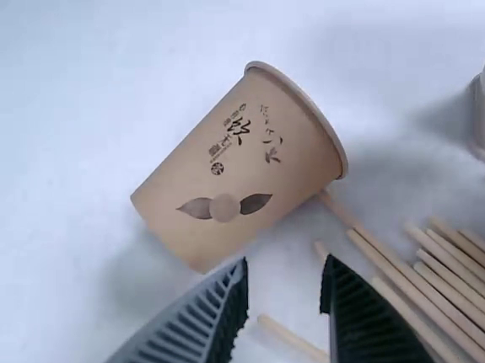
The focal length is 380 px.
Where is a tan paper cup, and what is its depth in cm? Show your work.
Position in the image: (265, 151)
Endpoints: (172, 250), (312, 102)
Size in the image = √((312 − 172)² + (250 − 102)²) = 204 px
Real size ≈ 7.7 cm
Distance from the camera = focal length × real size ÷ size in the image = 380 × 7.7 ÷ 204 = 14.3 cm
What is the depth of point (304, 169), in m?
0.15
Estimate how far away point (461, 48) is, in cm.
22.1
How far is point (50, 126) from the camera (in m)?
0.24
